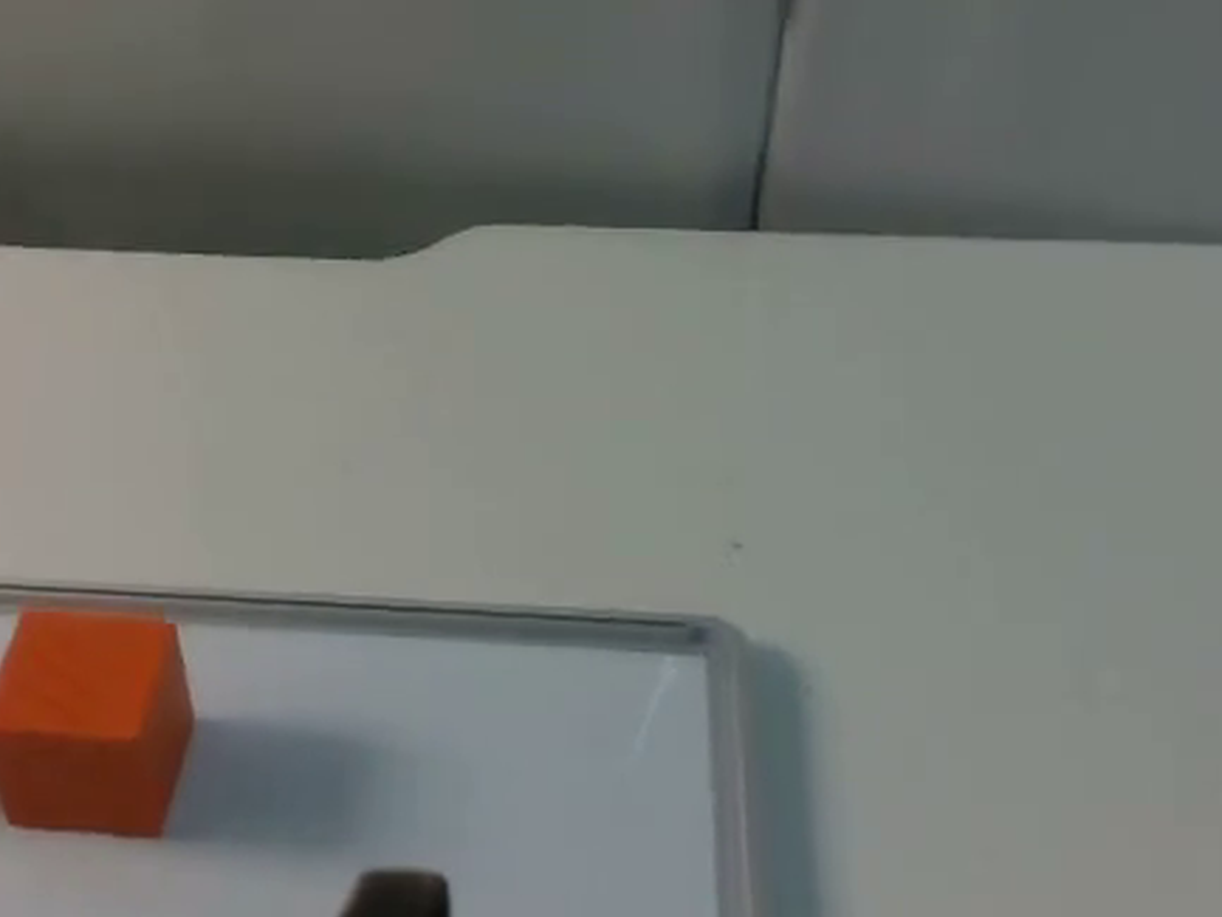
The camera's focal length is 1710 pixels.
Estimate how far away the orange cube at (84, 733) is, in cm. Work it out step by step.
Real size ≈ 6.8 cm
Edge pixels: (77, 828), (95, 614)
Size in the image = √((95 - 77)² + (828 - 614)²) = 215 px
Depth = focal length · real size / size in the image = 1710 · 6.8 / 215 = 54.1 cm
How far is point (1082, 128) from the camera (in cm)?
76.4
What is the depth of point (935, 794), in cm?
56.2
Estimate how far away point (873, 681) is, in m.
0.594
